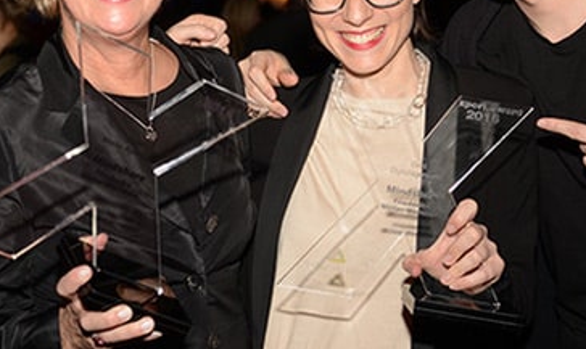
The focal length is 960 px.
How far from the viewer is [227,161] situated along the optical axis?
215 cm

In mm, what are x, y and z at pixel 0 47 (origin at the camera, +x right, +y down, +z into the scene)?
(-1683, -729, 5413)

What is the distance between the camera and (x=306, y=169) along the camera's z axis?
2.33m

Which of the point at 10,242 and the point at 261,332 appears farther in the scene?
the point at 261,332

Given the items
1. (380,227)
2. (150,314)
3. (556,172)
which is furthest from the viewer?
(556,172)

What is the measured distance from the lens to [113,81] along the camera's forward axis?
2.19m

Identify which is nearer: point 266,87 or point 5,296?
point 5,296

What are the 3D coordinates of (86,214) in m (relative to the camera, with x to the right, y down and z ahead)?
(-0.38, 0.07, 1.74)

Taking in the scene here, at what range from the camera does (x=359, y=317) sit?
7.29ft

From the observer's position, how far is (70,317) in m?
1.90

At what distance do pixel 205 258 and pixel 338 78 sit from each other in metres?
0.62

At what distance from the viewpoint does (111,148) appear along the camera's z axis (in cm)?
182

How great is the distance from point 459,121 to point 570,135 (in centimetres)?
27

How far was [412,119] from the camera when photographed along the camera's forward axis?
234cm

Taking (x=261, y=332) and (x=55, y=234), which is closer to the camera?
(x=55, y=234)

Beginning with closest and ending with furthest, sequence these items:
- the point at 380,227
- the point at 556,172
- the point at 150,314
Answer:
the point at 150,314 < the point at 380,227 < the point at 556,172

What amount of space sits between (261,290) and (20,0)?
987 mm

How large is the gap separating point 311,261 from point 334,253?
0.05 m

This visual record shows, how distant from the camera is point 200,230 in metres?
2.11

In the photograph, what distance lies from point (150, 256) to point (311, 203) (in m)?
0.58

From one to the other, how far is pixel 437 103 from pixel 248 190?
0.50 m

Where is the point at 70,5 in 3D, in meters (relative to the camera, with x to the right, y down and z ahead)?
(-0.51, -0.39, 2.16)

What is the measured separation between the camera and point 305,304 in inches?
86.5
